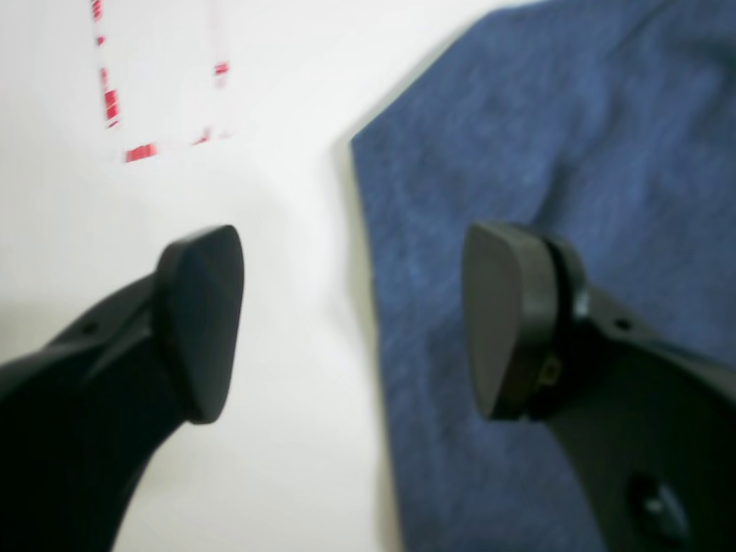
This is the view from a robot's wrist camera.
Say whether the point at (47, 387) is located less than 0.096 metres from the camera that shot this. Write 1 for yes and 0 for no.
1
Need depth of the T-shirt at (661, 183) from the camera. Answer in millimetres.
About 207 millimetres from the camera.
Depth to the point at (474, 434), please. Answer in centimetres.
22 centimetres or so.
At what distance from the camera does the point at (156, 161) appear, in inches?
The camera is 10 inches from the point at (156, 161).
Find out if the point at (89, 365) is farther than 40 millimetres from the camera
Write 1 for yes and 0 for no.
1
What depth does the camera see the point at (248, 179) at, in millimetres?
The camera is 255 millimetres from the point at (248, 179).
